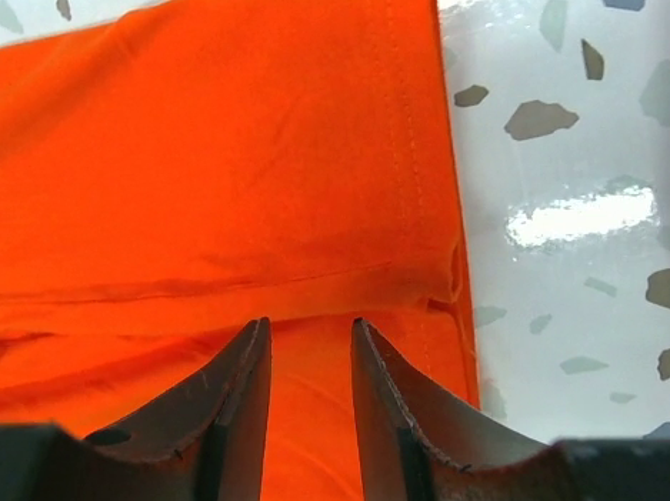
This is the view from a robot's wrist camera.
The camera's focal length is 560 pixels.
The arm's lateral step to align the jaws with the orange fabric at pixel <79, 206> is 9.0 cm left.
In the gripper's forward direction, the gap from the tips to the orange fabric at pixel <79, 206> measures 7.4 cm.
